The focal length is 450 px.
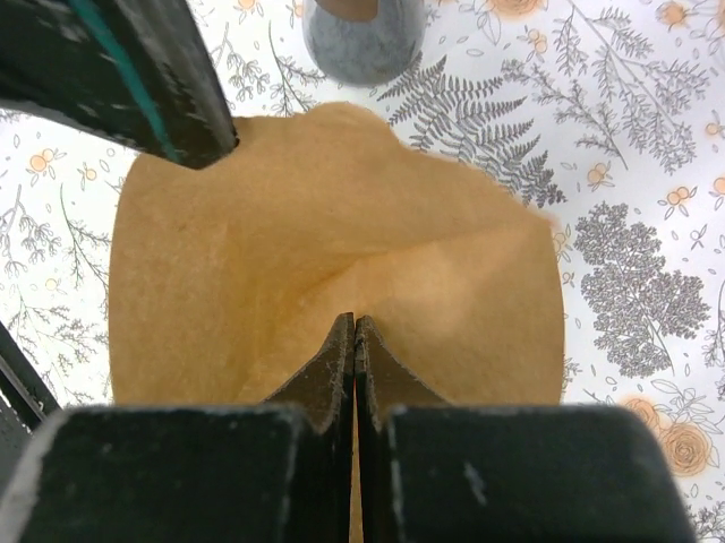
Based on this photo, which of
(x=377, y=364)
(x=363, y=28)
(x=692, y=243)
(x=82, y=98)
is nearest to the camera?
(x=82, y=98)

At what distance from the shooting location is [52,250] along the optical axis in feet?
1.104

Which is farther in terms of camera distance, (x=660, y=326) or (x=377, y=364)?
(x=660, y=326)

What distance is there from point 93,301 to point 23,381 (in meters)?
0.083

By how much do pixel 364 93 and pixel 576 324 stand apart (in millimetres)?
234

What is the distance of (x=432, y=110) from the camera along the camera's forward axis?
1.086 feet

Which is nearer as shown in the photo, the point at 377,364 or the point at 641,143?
the point at 377,364

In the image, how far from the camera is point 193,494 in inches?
1.18

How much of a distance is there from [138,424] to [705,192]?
0.406m

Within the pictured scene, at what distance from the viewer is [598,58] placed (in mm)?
328

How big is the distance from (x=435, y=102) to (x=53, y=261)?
1.032 feet

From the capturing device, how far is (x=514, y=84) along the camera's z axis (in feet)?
1.081

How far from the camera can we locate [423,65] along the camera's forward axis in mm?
331

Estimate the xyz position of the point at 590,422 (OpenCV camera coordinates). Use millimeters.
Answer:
(17, 11, 33)

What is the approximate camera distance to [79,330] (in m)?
0.336

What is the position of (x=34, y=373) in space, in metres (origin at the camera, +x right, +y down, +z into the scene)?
(-0.250, 0.077, 0.337)

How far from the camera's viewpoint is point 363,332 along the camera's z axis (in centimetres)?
12.7
